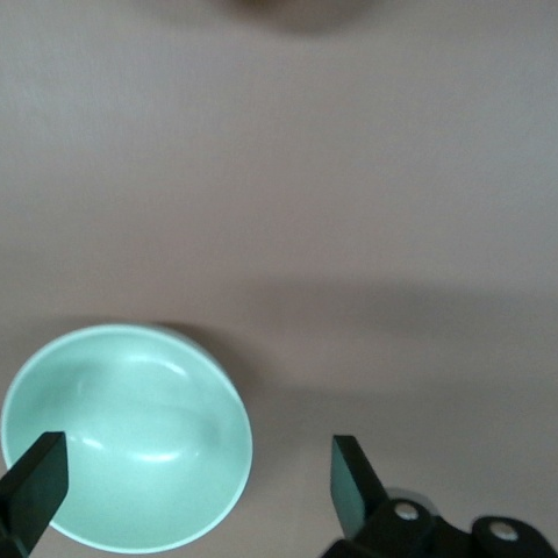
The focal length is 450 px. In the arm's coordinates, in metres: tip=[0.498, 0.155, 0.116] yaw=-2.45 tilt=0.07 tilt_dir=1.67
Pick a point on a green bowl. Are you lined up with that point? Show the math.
Green bowl: pixel (151, 415)
Spot straight below the gripper: (217, 367)
Offset right in the image ≈ -0.045 m
Offset up in the image ≈ -0.047 m
Image right, in the arm's axes = (cos(yaw), sin(yaw)) = (cos(-2.45), sin(-2.45)) = (-0.770, -0.638)
Image up, in the arm's axes = (-sin(yaw), cos(yaw)) = (0.638, -0.770)
Move = offset right * image right + offset up * image up = -0.045 * (-0.770, -0.638) + (-0.047) * (0.638, -0.770) = (0.005, 0.065) m
Goal = tip + move = (0.498, 0.155) + (0.005, 0.065) = (0.503, 0.220) m
Length of the move = sqrt(0.005^2 + 0.065^2) = 0.065 m
Lined up (within 0.02 m)? 0.065 >= 0.02, so no
